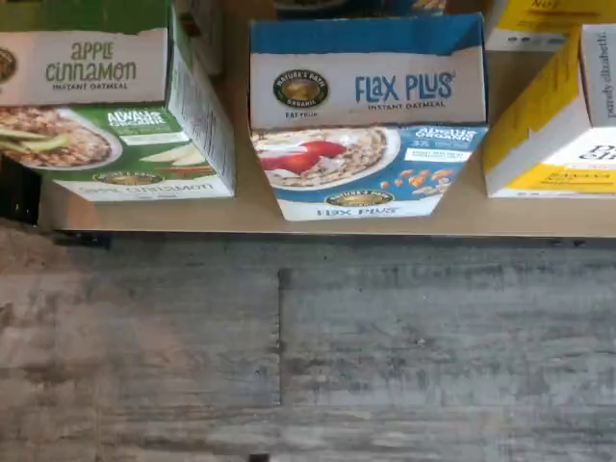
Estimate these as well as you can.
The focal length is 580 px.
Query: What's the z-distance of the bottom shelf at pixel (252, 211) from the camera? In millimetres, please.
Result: 501 millimetres from the camera.
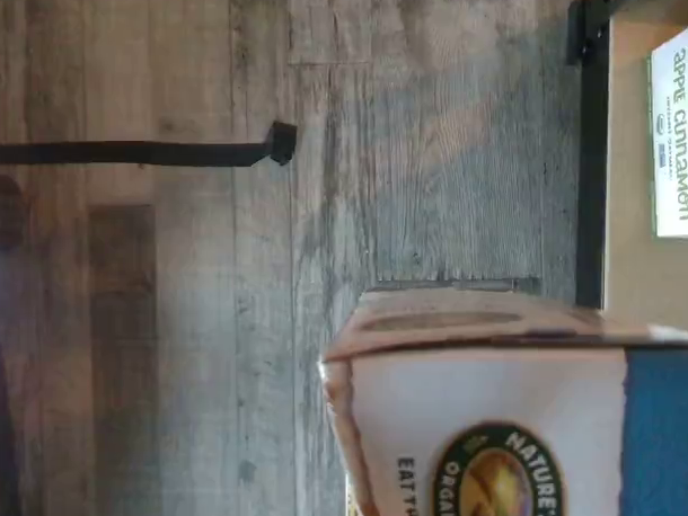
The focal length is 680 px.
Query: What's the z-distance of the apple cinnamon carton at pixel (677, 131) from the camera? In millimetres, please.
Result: 417 millimetres from the camera.
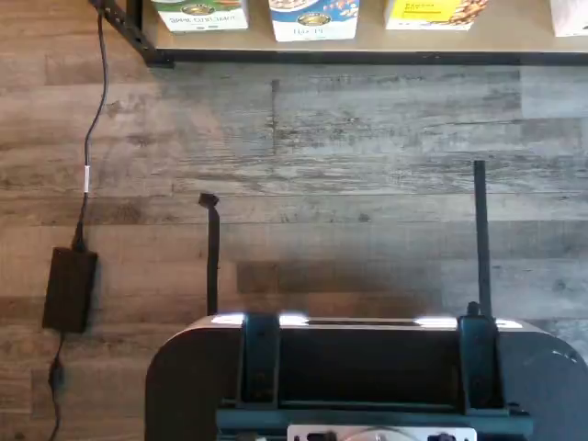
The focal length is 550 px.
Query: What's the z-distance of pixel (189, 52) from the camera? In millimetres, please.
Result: 907 millimetres from the camera.
